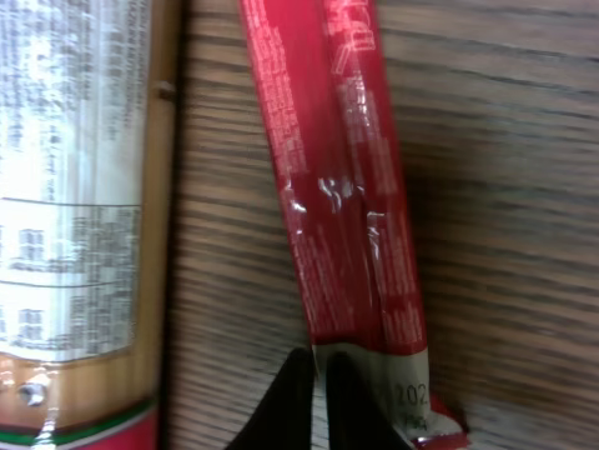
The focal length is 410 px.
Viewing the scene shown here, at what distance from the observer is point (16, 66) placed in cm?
7.8

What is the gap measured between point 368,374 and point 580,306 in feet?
0.159

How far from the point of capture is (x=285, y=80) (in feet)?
0.291

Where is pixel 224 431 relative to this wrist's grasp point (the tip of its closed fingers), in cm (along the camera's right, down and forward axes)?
(-2.6, 2.2, 1.8)

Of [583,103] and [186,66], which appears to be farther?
[186,66]

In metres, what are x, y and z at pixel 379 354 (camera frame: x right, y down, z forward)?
(0.018, 0.029, 0.090)

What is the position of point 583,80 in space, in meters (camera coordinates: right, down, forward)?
(0.058, -0.029, 0.078)

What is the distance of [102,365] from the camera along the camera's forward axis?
0.092 m

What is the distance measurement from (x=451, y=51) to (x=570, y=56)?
24mm

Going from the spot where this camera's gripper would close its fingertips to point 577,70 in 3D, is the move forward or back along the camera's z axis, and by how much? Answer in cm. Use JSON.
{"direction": "back", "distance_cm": 1.7}

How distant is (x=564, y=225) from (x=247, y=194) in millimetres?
72

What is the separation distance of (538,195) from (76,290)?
9.9cm

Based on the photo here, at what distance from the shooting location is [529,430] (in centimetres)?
8.9

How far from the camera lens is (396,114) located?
89mm

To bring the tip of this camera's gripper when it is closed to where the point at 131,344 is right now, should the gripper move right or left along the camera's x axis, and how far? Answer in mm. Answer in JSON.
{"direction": "left", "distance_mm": 44}

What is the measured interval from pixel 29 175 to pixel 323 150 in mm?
58

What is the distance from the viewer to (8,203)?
0.267 feet

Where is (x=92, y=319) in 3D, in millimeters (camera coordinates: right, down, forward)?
(-44, 20, 89)

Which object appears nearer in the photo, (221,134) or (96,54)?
(96,54)

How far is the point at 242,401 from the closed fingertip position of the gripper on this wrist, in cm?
2.8

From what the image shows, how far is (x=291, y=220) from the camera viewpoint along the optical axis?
93 millimetres

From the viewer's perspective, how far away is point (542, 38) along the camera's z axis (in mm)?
79

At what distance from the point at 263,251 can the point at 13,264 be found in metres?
0.052

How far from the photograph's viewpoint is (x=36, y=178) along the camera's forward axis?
0.265 ft

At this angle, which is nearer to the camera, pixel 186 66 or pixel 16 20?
pixel 16 20
